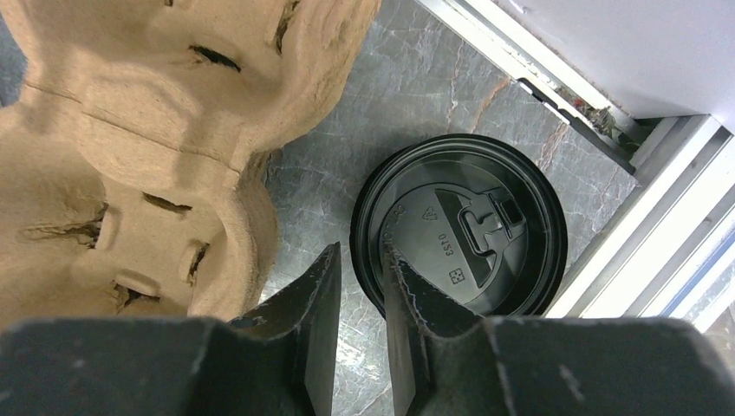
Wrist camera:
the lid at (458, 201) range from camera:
6.8 inches
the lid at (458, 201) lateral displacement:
1.7 inches right
